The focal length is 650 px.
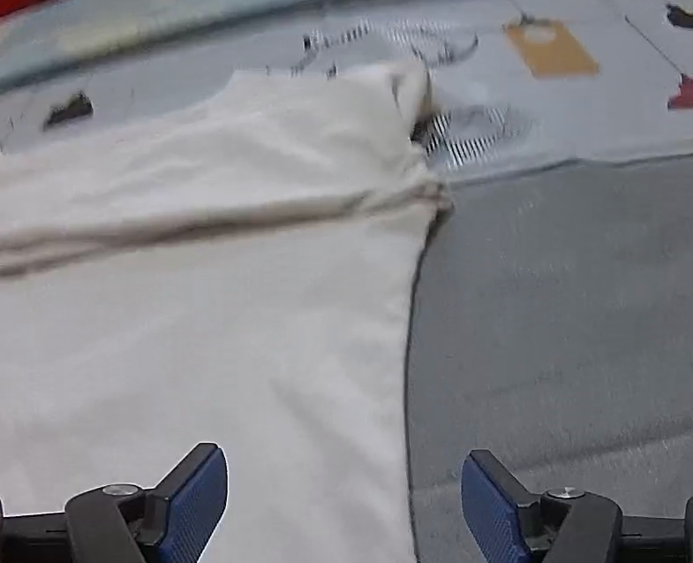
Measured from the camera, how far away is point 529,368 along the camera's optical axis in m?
0.294

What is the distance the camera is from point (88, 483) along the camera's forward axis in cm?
28.0

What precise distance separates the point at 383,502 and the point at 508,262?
153mm

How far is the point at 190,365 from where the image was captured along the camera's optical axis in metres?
0.323

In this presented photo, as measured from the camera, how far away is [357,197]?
386 millimetres

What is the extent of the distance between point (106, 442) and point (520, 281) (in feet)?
0.728

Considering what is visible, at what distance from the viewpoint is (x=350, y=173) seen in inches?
16.05

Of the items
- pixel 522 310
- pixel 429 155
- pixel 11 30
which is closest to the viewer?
pixel 522 310

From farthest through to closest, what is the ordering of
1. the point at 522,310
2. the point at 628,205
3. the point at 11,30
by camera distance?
1. the point at 11,30
2. the point at 628,205
3. the point at 522,310

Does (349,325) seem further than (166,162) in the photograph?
No

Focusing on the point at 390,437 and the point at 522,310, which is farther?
the point at 522,310

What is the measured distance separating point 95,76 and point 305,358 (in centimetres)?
47.9

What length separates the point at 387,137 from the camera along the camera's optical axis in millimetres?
414

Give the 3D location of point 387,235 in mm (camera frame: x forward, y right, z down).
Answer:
(366, 22, -25)

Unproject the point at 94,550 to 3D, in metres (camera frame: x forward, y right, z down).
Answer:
(0.076, -0.032, 0.034)

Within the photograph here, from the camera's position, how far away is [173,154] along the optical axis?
0.467m

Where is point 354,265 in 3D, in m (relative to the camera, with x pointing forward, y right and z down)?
(0.355, 0.004, -0.009)

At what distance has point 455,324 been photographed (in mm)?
322

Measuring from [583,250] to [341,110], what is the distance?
199mm

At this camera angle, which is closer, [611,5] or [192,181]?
[192,181]

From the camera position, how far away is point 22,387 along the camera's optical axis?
328mm

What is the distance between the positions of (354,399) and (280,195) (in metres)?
0.155

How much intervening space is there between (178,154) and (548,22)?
358mm
